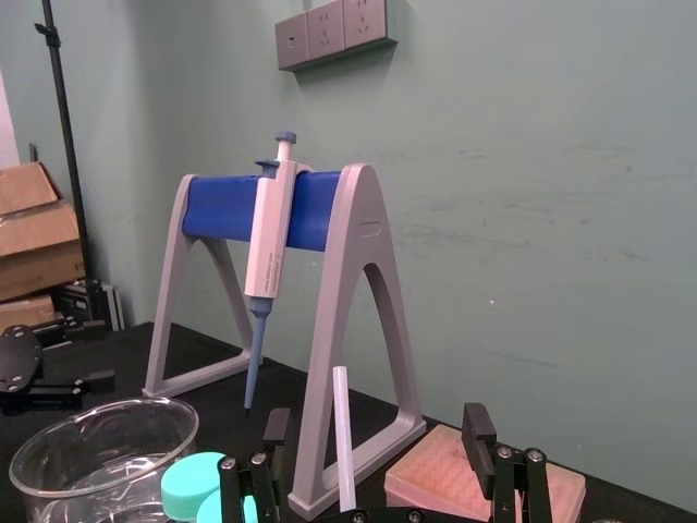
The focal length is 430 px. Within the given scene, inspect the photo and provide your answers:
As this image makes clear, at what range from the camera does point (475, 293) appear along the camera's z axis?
2.321ft

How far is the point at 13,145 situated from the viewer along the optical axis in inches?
83.53

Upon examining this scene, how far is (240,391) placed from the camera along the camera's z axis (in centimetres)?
54.3

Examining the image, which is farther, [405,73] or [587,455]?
[405,73]

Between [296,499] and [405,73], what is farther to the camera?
[405,73]

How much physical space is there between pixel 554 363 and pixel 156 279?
1227 mm

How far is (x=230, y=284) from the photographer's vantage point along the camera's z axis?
1.920 ft

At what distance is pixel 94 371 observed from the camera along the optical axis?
2.001 feet

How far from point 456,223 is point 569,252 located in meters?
0.176

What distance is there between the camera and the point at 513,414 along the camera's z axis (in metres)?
0.704

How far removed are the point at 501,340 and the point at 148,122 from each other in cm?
115.5

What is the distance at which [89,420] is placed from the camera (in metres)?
0.275

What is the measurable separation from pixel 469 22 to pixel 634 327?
0.494 m

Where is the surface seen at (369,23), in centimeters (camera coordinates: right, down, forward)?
(2.8, -40.2, 69.9)

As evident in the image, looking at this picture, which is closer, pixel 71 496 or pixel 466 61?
pixel 71 496

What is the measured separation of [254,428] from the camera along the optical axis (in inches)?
18.15

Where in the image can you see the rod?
(343, 451)

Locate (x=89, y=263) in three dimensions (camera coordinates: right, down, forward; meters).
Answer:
(-0.667, -0.013, 1.080)
